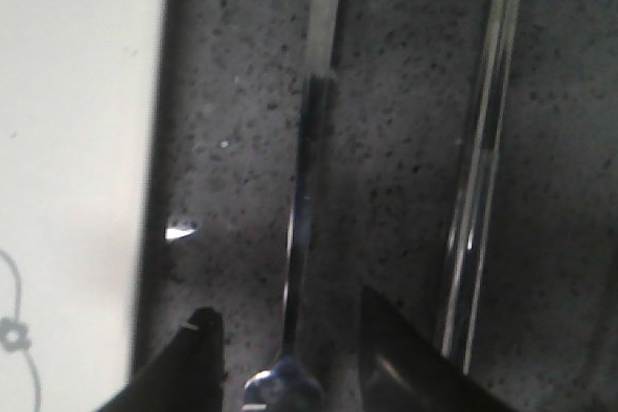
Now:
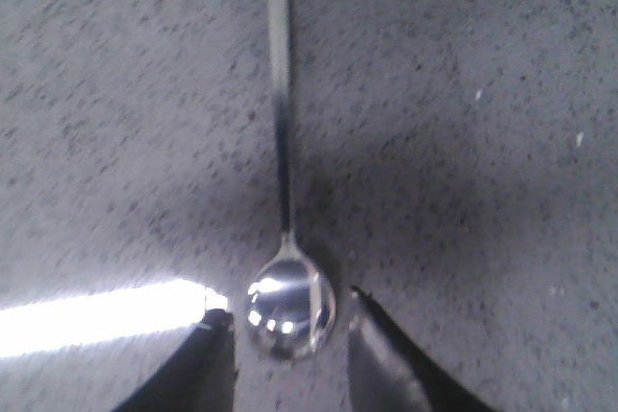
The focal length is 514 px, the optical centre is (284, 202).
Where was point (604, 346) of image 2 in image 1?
out of view
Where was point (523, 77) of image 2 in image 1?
out of view
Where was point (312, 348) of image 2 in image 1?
out of view
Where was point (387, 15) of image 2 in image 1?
out of view
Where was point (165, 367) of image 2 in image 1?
on the gripper
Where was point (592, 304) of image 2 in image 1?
out of view
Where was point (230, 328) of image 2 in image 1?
on the gripper
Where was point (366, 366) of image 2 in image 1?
on the gripper
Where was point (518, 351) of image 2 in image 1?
out of view
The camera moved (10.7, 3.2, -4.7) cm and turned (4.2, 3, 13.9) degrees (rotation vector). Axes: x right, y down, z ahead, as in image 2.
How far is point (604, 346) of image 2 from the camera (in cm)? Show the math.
Match in image 1: out of view, so can't triangulate
Depth ≈ 22.2 cm
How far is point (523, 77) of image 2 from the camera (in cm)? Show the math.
Match in image 1: out of view, so can't triangulate
Depth ≈ 21.7 cm
